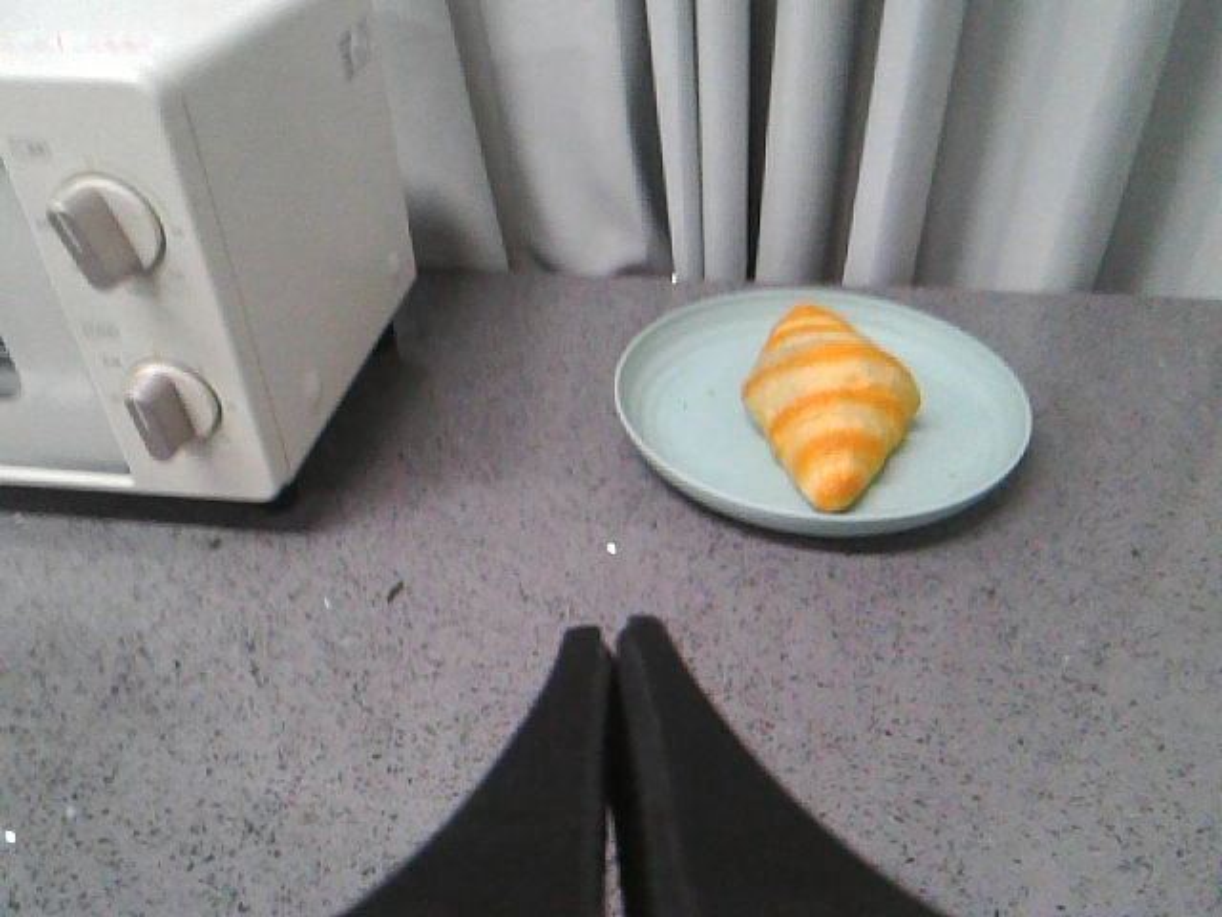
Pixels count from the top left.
Input: What translation vector, in inches, points from the camera to the bread? Axes: x right, y down, z forward.
Output: 3.9, -0.7, 17.1
